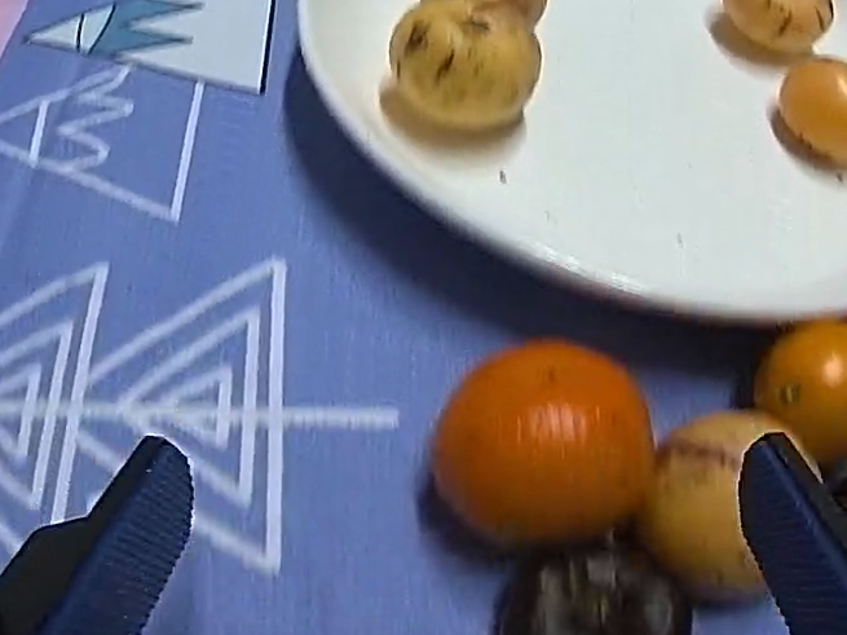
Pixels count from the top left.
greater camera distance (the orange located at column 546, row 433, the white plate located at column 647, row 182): the white plate
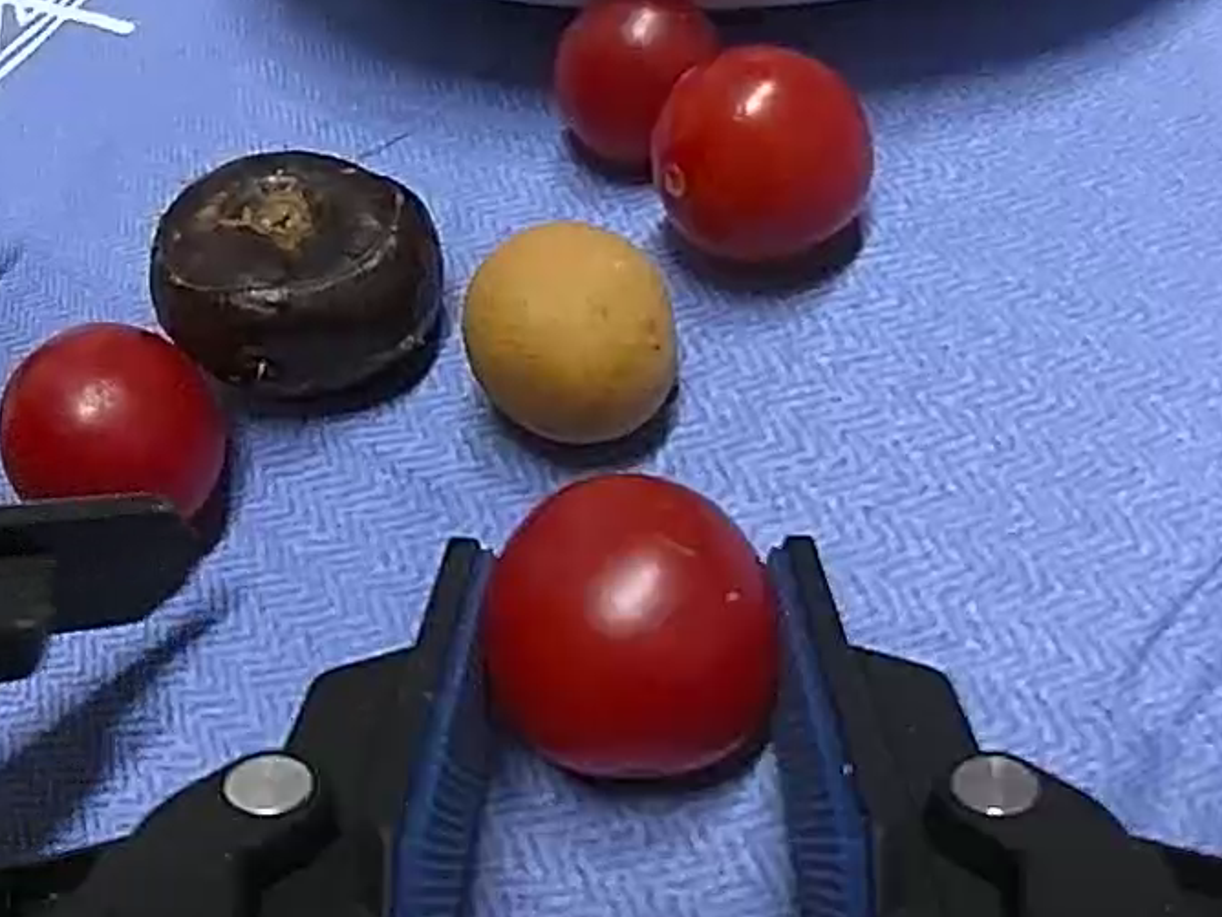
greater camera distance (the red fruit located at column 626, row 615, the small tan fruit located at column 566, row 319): the small tan fruit
